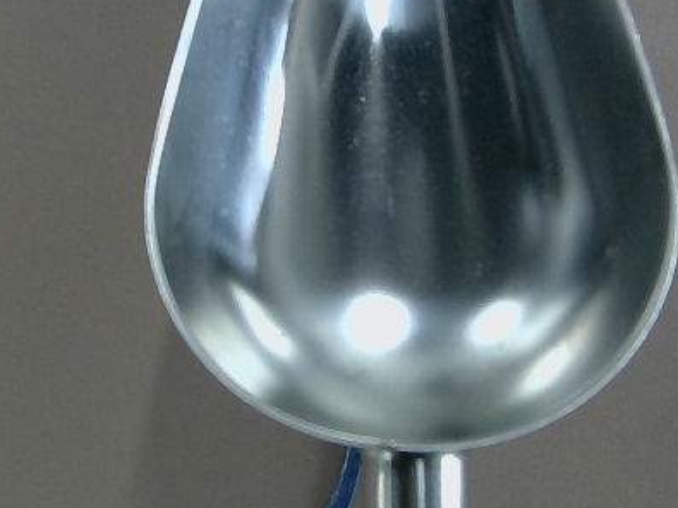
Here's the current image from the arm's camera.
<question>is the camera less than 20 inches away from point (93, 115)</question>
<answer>yes</answer>
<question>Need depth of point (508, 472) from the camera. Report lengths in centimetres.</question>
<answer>It's about 26.2 centimetres away.</answer>
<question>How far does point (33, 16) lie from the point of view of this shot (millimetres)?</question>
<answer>Roughly 295 millimetres.</answer>
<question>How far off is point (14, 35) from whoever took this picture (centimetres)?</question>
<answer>Somewhere near 29.5 centimetres.</answer>
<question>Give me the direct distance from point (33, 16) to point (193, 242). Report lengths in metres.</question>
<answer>roughly 0.175 metres</answer>
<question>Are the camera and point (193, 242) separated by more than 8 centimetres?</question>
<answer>yes</answer>
